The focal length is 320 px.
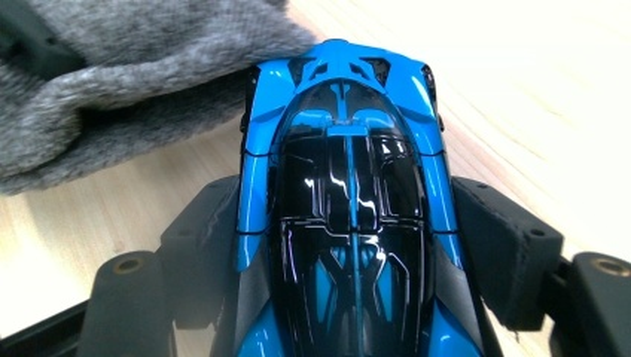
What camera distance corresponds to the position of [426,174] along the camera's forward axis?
83 millimetres

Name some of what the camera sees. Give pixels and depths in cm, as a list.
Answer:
- toy car (346,201): 7.1 cm
- cloth (112,82): 11.1 cm

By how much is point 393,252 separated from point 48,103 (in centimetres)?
12.5

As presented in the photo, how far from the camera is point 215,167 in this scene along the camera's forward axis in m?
0.189

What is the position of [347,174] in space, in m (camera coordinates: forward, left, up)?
(0.073, -0.007, 0.001)

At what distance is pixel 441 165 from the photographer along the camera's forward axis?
84mm

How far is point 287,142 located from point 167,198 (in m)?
0.127

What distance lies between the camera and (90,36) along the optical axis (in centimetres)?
11.7

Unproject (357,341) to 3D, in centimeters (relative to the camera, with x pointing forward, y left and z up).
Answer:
(6.4, -0.8, -3.2)

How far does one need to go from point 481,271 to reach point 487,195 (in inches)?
0.71

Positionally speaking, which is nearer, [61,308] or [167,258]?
[167,258]

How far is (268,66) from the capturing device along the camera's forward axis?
0.097 m

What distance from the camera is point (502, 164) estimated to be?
0.186 meters

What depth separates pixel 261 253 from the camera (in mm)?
73

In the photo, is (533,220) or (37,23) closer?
(533,220)

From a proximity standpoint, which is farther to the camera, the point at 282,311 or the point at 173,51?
the point at 173,51

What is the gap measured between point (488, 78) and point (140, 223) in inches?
9.17

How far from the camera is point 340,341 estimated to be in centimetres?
6.4
